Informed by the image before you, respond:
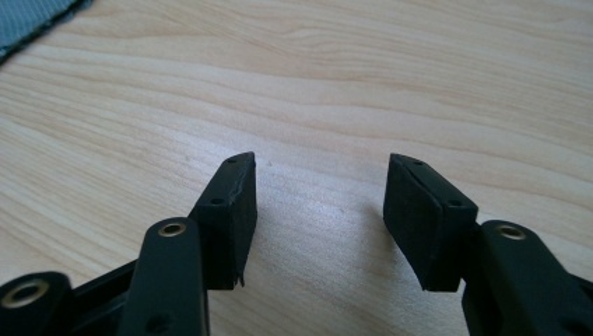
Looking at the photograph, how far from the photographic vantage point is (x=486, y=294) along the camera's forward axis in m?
0.062

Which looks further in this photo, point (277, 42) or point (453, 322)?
point (277, 42)

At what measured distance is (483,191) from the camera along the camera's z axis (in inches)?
4.59

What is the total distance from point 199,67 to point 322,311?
12.1 cm

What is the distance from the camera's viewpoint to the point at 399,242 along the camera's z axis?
0.313 feet

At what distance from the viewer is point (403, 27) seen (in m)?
0.167

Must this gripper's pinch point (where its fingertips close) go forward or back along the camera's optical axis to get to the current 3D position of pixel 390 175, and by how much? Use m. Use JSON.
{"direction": "back", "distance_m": 0.021}

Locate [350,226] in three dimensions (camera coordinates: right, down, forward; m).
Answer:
(0.019, 0.021, 0.108)

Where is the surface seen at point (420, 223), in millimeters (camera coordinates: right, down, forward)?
(31, 14, 76)

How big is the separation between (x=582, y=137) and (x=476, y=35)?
0.240 feet

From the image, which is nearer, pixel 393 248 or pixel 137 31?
pixel 393 248

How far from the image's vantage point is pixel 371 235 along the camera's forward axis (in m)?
0.107

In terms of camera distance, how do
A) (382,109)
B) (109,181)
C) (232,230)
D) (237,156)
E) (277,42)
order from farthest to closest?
(277,42), (382,109), (109,181), (237,156), (232,230)

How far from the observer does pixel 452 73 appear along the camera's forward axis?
150 millimetres

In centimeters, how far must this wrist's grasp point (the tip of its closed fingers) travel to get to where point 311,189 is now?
0.5

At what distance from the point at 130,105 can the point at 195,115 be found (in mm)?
30

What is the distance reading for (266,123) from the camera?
0.131 metres

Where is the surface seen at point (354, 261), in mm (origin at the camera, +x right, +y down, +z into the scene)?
(20, 31, 102)

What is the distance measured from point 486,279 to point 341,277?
46mm

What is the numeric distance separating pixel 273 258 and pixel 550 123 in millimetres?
135

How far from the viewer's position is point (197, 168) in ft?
0.391

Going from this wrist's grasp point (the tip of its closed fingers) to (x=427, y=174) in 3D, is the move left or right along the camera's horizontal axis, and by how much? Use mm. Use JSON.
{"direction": "right", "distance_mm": 26}

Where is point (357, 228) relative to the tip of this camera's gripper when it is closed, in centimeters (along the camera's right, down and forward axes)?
(1.3, 1.5, -0.4)

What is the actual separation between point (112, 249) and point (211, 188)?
5.5cm

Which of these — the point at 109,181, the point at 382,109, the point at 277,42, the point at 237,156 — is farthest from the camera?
the point at 277,42

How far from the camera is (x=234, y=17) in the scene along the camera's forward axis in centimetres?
16.9

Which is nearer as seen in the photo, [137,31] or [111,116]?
[111,116]
